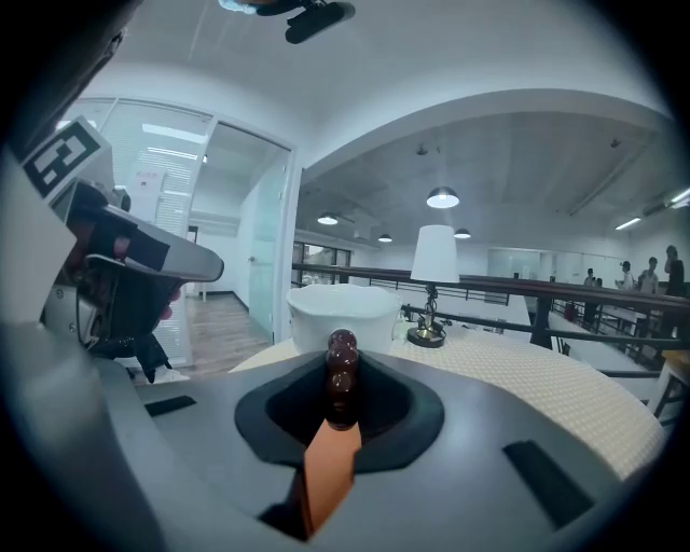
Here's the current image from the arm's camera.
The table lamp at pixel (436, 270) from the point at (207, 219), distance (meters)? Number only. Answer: 4.59
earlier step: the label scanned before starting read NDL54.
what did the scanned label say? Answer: the scanned label said NDL54.
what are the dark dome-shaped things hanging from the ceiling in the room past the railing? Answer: pendant lights
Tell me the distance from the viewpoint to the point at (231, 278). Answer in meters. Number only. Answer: 3.77
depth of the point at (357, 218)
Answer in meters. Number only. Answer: 4.74
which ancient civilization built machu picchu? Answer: machu picchu was built by the inca.
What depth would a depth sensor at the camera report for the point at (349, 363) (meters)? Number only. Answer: 0.09
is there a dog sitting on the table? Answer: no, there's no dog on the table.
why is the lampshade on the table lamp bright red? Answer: it's not red, it's white
